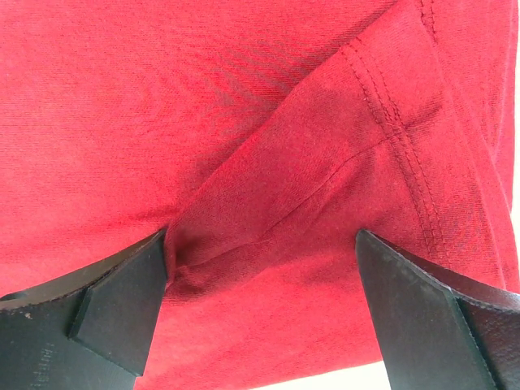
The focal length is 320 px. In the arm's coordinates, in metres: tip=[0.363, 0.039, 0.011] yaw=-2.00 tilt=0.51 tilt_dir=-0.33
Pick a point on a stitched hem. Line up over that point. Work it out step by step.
Stitched hem: at (406, 137)
Where the gripper would land: (263, 238)
Error right in the image ≈ 0.057 m
Error up in the image ≈ 0.049 m
Image right, in the arm's axes = (cos(yaw), sin(yaw)) = (cos(-2.00), sin(-2.00)) = (-0.416, -0.909)
Image up, in the arm's axes = (-sin(yaw), cos(yaw)) = (0.909, -0.416)
Move = error right · image right + error up · image up = 0.057 · (-0.416, -0.909) + 0.049 · (0.909, -0.416) = (0.021, -0.072) m
Goal = tip + move = (0.363, 0.039) + (0.021, -0.072) = (0.384, -0.033) m
Length of the move = √(0.021² + (-0.072)²) = 0.075 m
Already lined up (within 0.02 m)? 0.075 ≥ 0.02, so no
